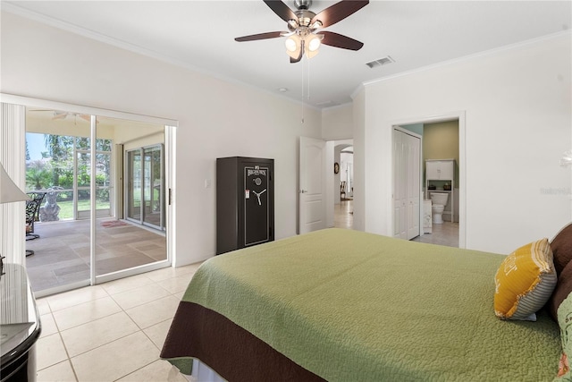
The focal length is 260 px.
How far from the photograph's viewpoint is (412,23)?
2.74 meters

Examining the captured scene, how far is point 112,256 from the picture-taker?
3.94m

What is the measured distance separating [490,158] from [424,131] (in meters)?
4.65

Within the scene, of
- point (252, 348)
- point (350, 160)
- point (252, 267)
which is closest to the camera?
point (252, 348)

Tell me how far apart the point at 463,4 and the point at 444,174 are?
552 centimetres

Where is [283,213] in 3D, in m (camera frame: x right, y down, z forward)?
(-0.04, 0.43, 5.12)

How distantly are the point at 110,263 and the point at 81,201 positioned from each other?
1029 millimetres

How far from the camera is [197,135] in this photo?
3822 mm

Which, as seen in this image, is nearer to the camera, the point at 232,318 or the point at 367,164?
the point at 232,318

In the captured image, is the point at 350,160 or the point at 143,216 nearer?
the point at 143,216

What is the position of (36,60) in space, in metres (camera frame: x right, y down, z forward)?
(-2.44, -1.28, 2.58)

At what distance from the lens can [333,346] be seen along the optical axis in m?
0.92

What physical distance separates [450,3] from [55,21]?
3.83 m

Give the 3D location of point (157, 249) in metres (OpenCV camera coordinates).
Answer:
(-2.12, 0.96, 4.36)

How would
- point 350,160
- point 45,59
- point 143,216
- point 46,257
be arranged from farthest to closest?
point 350,160 > point 143,216 > point 46,257 > point 45,59

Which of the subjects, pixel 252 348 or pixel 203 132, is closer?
pixel 252 348

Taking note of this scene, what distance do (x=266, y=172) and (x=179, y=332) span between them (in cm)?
292

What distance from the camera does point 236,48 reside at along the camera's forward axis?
10.7 feet

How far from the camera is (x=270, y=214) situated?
4.33 m

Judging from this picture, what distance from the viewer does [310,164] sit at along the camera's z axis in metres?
5.52

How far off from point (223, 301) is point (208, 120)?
10.3 ft

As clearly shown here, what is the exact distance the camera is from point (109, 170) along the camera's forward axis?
356cm

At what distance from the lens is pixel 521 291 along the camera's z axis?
0.96 meters
